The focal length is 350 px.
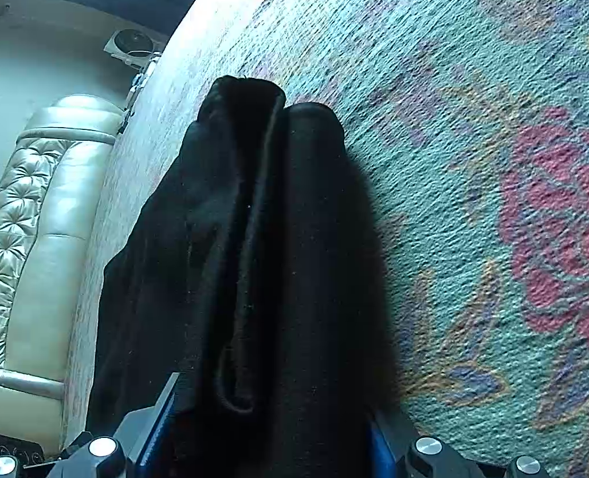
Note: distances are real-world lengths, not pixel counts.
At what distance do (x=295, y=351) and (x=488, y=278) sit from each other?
0.221 feet

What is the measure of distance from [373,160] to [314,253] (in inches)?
2.72

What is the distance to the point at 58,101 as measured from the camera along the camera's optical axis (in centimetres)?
167.0

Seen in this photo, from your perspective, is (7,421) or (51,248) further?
(51,248)

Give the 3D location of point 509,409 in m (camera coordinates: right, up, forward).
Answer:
(0.066, -0.048, 0.081)

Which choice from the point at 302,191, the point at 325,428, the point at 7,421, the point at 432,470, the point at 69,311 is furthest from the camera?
the point at 69,311

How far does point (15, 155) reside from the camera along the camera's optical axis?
4.568ft

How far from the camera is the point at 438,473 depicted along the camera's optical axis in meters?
0.063

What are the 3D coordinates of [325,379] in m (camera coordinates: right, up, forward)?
(0.009, -0.041, 0.097)

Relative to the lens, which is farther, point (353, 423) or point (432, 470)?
point (353, 423)

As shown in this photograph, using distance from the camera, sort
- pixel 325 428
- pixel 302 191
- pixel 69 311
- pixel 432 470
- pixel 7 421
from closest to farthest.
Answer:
pixel 432 470, pixel 325 428, pixel 302 191, pixel 7 421, pixel 69 311

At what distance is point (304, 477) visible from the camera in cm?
8.1

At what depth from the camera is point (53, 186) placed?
1.392m

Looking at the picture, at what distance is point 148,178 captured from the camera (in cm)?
65.3

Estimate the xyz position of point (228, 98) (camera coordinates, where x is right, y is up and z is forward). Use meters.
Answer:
(-0.029, 0.066, 0.152)

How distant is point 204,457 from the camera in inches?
3.68

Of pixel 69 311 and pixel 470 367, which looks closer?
pixel 470 367

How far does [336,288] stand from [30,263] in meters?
1.534

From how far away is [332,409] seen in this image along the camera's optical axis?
0.092 m

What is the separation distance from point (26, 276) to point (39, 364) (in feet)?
1.270

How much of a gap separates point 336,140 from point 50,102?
7.992 ft

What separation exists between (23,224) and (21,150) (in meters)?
0.507

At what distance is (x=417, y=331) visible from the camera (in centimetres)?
11.8
